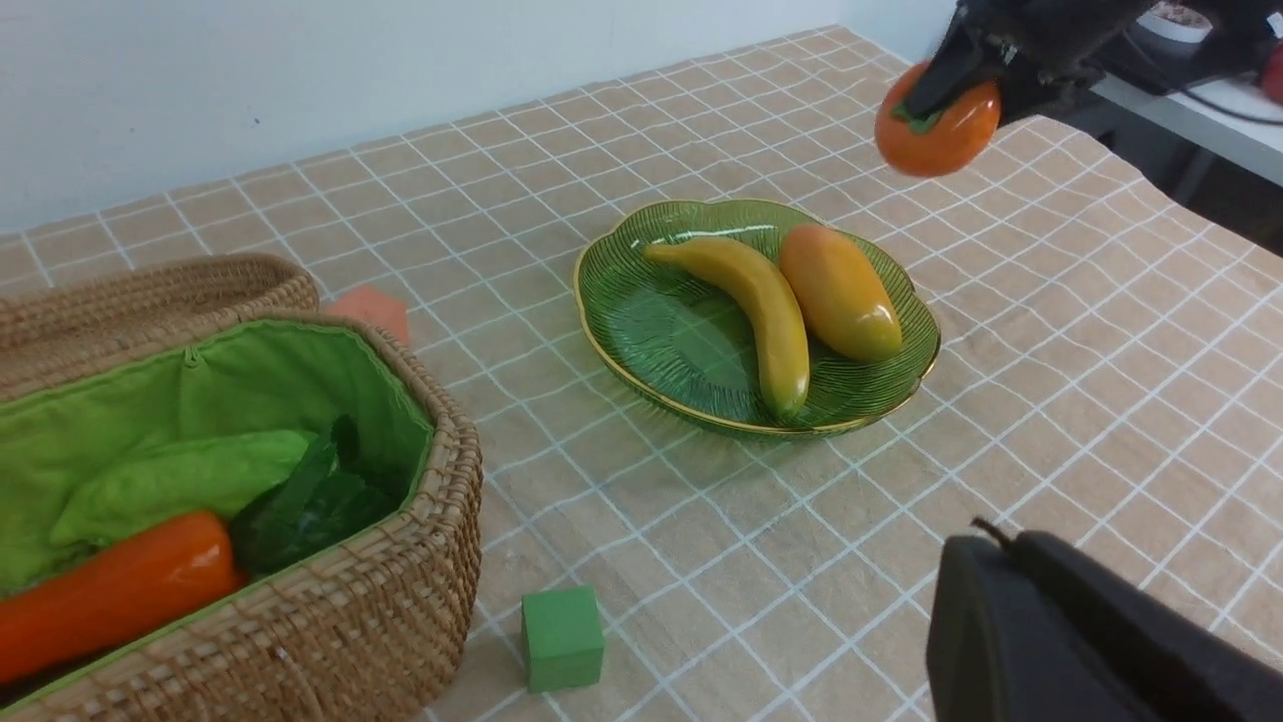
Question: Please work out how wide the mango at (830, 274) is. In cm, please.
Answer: 5.9 centimetres

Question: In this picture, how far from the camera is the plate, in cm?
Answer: 67.5 centimetres

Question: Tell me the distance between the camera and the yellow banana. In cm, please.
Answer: 67.0 centimetres

